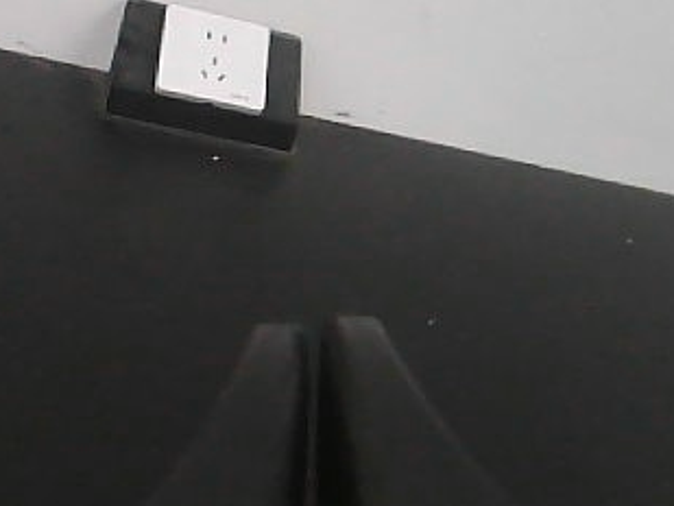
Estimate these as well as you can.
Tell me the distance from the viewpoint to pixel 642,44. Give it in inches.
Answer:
About 36.9 inches from the camera.
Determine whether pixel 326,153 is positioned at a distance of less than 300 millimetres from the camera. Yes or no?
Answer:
no
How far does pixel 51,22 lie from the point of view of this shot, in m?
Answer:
Depth: 0.842 metres.
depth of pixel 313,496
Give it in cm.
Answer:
The depth is 15.8 centimetres.
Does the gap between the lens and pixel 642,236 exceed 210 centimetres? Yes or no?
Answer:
no
